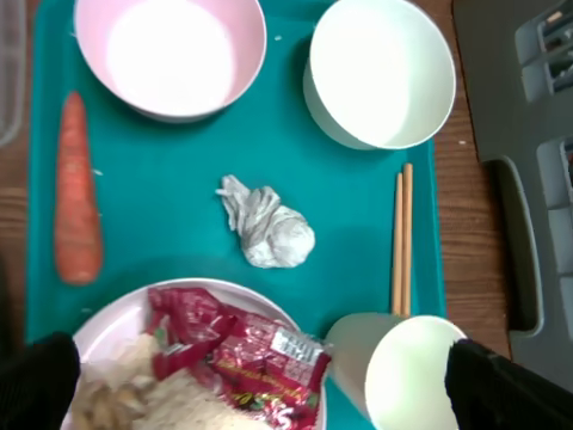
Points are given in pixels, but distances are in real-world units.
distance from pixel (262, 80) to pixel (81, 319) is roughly 21.9 centimetres
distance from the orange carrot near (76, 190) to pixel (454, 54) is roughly 34.5 centimetres
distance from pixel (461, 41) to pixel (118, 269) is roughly 35.6 centimetres
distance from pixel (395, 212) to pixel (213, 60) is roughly 18.8 centimetres
